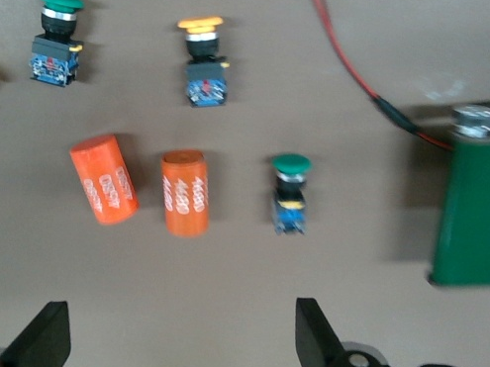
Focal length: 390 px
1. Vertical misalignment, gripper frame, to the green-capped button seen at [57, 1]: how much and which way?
Up by 187 mm
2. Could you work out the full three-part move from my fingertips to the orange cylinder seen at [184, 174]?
Left by 13 mm, then up by 34 mm, then forward by 206 mm
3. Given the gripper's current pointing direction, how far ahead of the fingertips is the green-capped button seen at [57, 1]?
182 mm
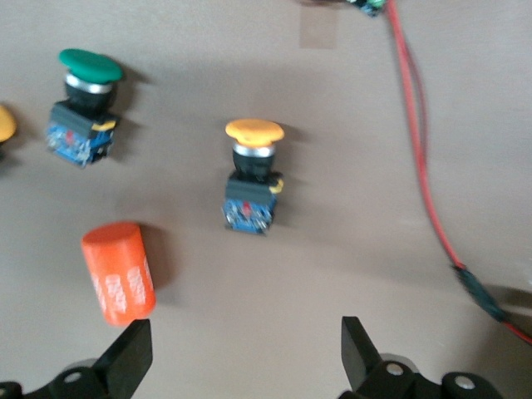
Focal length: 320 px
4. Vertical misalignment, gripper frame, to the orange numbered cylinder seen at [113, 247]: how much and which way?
Up by 18 mm
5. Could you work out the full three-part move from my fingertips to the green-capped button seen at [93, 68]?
Left by 111 mm, then up by 150 mm, then forward by 69 mm
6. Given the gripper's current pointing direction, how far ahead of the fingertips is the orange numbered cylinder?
97 mm
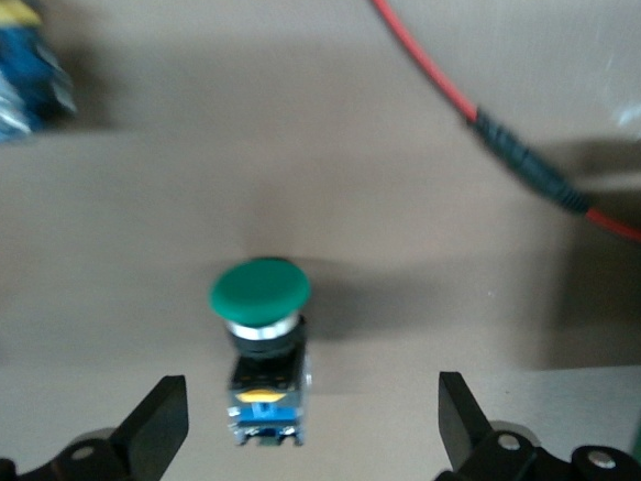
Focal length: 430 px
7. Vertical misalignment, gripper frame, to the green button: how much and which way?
Up by 34 mm
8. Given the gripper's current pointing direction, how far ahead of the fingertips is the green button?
6 mm
